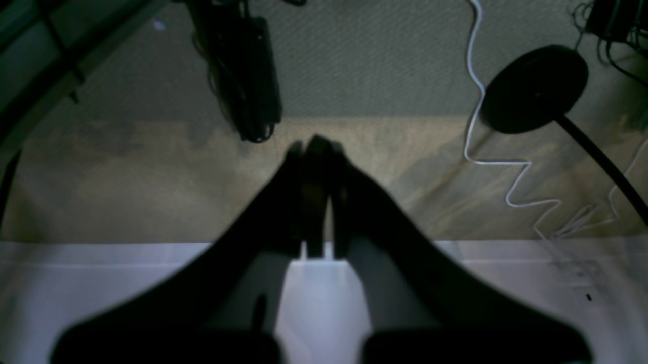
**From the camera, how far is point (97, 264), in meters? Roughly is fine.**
1.21 m.

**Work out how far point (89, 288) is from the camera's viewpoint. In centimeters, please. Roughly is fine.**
116 cm from the camera.

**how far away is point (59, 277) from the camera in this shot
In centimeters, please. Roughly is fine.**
118 cm, roughly.

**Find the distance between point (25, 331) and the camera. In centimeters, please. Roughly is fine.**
Roughly 106 cm from the viewpoint.

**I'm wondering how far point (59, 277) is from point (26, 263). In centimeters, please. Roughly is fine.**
The distance is about 19 cm.

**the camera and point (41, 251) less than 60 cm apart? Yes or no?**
no

